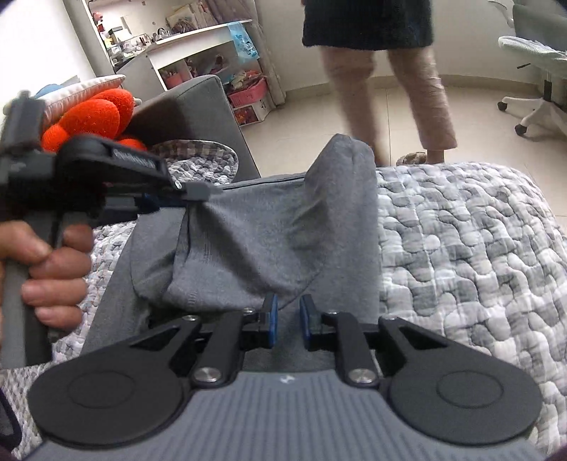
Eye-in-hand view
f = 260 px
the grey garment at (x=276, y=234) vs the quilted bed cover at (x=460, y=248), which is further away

the grey garment

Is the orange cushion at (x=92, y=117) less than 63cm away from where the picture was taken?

yes

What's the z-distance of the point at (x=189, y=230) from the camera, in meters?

around 0.227m

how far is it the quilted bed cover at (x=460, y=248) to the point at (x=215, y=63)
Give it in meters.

around 1.827m

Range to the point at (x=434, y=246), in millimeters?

around 172mm

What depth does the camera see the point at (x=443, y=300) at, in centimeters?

around 14.2cm

